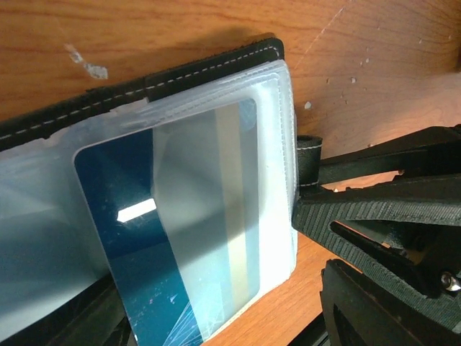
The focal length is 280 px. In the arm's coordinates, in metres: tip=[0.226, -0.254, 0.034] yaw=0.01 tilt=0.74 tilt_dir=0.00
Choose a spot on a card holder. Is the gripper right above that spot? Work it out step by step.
Card holder: at (162, 187)
Where the gripper would land: (219, 266)
Gap right in the picture ~ -0.017 m
Gap up in the picture ~ 0.036 m
Picture right, in the arm's axes = (cos(yaw), sin(yaw)) = (cos(0.01), sin(0.01)) = (1.000, 0.010)
Picture up, in the arm's axes = (-sin(yaw), cos(yaw)) = (-0.010, 1.000)
Move = gap right * picture right + gap up * picture up = -0.017 * (1.000, 0.010) + 0.036 * (-0.010, 1.000) = (-0.017, 0.036) m
Target = tip + move = (0.226, -0.254) + (-0.017, 0.036) = (0.209, -0.218) m
Length of the move = sqrt((-0.017)**2 + 0.036**2) = 0.040 m
Lined up (within 0.02 m)? 0.040 >= 0.02, so no
